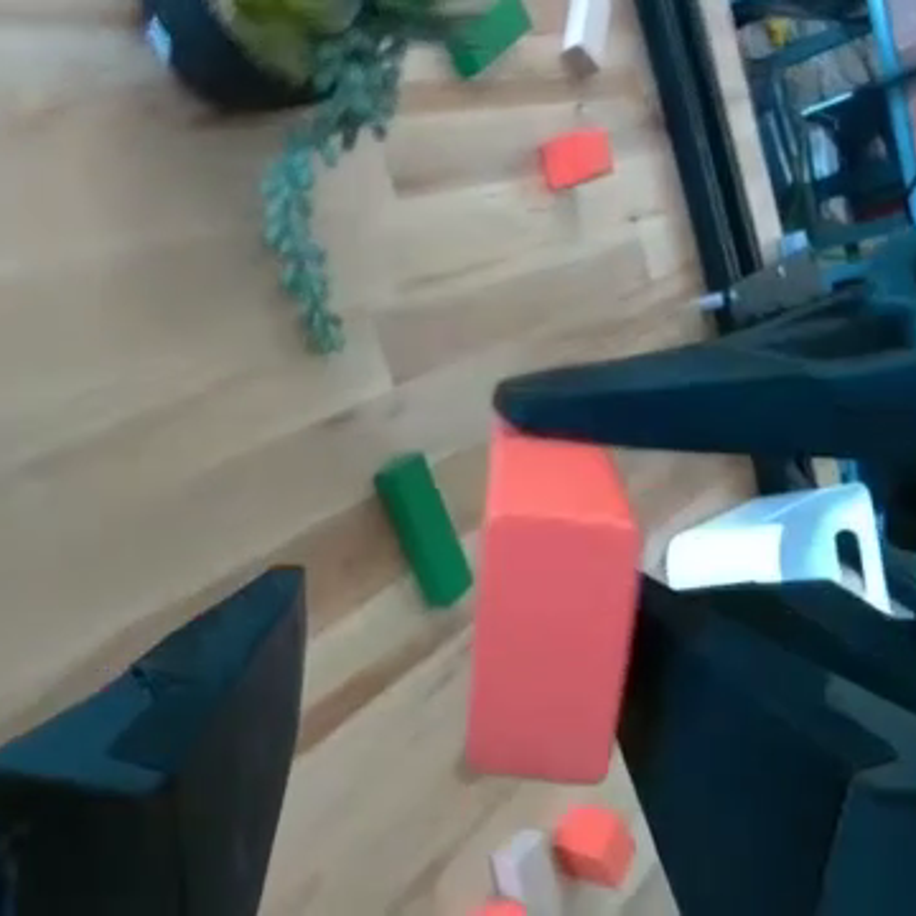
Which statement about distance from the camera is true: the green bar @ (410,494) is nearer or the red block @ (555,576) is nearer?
The red block is nearer
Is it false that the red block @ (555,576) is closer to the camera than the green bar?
No
